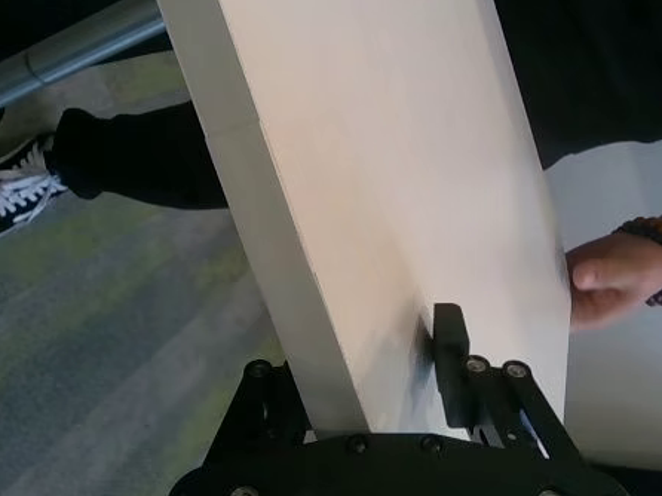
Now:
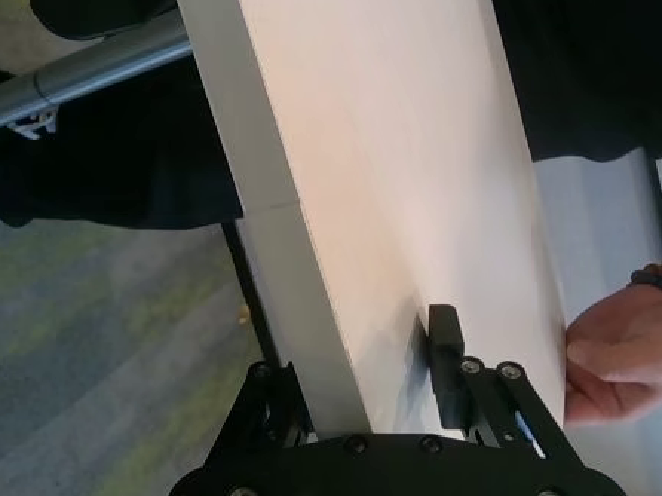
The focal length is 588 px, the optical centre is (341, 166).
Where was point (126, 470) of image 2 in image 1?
[205, 413]
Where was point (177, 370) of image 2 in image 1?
[242, 323]
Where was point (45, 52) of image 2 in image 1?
hidden
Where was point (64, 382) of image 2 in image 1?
[143, 336]
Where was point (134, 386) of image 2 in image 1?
[205, 339]
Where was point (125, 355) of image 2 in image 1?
[194, 311]
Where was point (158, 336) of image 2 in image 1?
[222, 293]
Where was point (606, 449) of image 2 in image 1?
[658, 379]
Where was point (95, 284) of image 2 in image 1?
[162, 247]
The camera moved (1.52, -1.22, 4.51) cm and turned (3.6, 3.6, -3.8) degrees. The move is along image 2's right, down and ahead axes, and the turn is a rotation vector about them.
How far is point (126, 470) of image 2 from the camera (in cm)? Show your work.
Same point in image 1: (205, 413)
Lens distortion: small
Without the rotation = (205, 413) rotated by (-3.6, -3.6, 3.8) degrees = (143, 451)
Shift in y = 451 − 470 = -19 px
Pixels from centre = 451 − 166 = 285 px
Depth = (focal length × move down − pixels from centre × move ahead) ÷ shift = (588 × (-1.22) − 285 × 4.51) ÷ (-19) = (-717.36 − 1285.35) ÷ (-19) = -2002.71 ÷ (-19) = 105.4 cm
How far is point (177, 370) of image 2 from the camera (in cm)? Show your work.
Same point in image 1: (242, 323)
Lens distortion: small
Without the rotation = (242, 323) rotated by (-3.6, -3.6, 3.8) degrees = (189, 357)
Shift in y = 357 − 370 = -13 px
Pixels from centre = 357 − 166 = 191 px
Depth = (focal length × move down − pixels from centre × move ahead) ÷ shift = (588 × (-1.22) − 191 × 4.51) ÷ (-13) = (-717.36 − 861.41) ÷ (-13) = -1578.77 ÷ (-13) = 121.4 cm
